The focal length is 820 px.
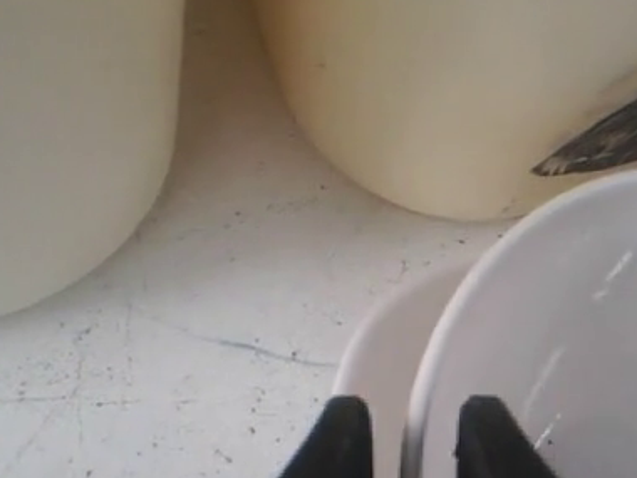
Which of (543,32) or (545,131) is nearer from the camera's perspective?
(543,32)

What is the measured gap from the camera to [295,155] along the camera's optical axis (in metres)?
0.205

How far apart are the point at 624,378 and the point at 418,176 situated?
0.060 metres

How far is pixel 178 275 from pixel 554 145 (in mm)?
86

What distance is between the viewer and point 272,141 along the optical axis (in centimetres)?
20.6

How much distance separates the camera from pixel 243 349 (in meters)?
0.181

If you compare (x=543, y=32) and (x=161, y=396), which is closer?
(x=543, y=32)

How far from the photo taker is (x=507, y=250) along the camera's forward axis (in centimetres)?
12.8

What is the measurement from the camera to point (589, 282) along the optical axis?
0.480 ft

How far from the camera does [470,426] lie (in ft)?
0.338

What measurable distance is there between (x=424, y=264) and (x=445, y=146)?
39 mm

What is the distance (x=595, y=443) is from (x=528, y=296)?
0.139 ft

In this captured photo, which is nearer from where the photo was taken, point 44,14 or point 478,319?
point 44,14

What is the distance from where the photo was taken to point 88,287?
183 mm

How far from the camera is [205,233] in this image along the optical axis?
0.631 ft

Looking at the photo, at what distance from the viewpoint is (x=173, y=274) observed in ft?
0.613

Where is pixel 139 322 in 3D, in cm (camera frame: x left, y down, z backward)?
(3.8, 1.8, -18.1)

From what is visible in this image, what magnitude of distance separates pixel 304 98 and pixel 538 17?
0.254ft

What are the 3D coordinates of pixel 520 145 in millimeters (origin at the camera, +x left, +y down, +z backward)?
(-40, -19, -159)

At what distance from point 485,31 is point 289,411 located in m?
0.090

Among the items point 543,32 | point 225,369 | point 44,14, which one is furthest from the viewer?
point 225,369

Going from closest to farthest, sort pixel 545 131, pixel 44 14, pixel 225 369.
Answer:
pixel 44 14
pixel 545 131
pixel 225 369

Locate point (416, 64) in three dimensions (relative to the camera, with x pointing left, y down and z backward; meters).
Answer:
(-0.017, -0.031, -0.146)
